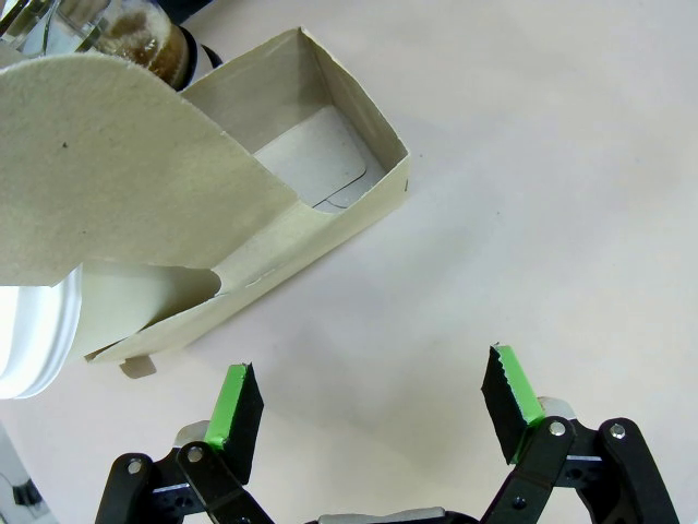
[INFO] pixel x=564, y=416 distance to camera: 0.091 meters
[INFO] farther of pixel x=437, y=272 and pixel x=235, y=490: Pixel x=437, y=272
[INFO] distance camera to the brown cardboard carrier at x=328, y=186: 0.247 meters
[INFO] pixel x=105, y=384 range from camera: 0.263 meters
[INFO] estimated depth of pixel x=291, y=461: 0.239 meters
